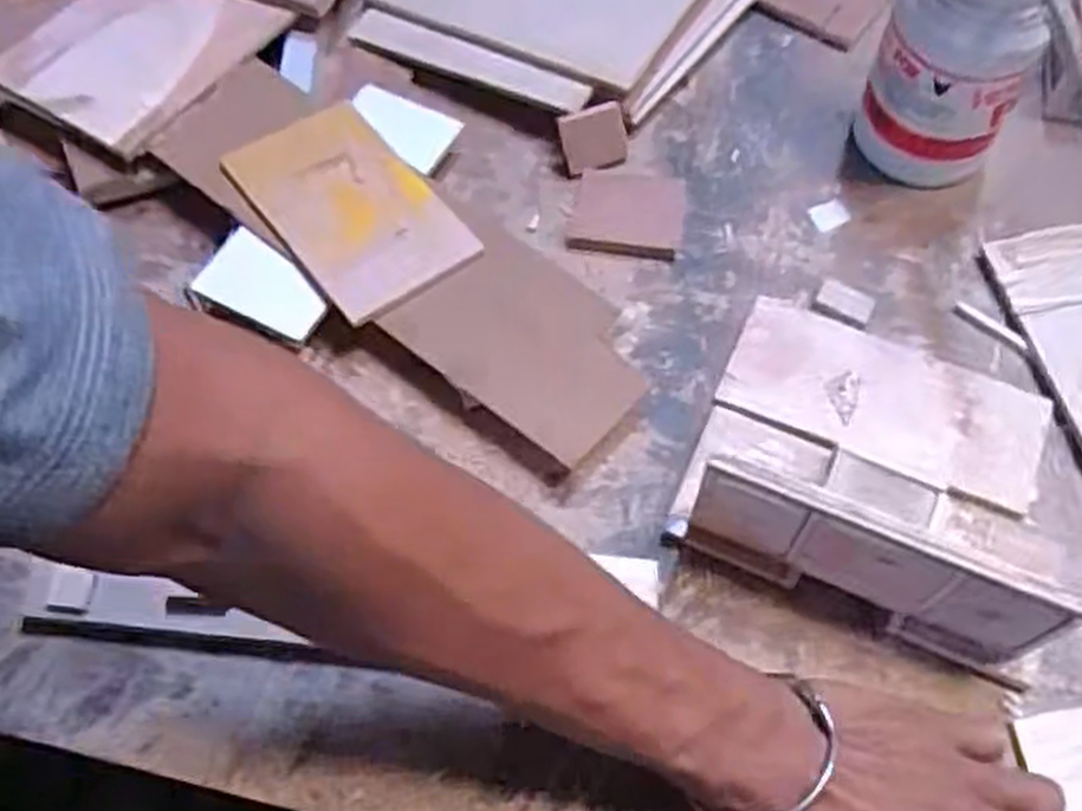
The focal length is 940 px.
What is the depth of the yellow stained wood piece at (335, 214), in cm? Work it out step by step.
Endpoints: (286, 126), (422, 290)
Actual size ≈ 10.9 cm
Size in the image = √((422 − 286)² + (290 − 126)²) = 213 px
Distance from the camera = focal length × actual size ÷ size in the image = 940 × 10.9 ÷ 213 = 48.1 cm
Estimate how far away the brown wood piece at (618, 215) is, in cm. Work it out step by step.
Endpoints: (567, 215), (685, 215)
Actual size ≈ 6.5 cm
Size in the image = 685 − 567 = 118 px
Distance from the camera = focal length × actual size ÷ size in the image = 940 × 6.5 ÷ 118 = 51.8 cm
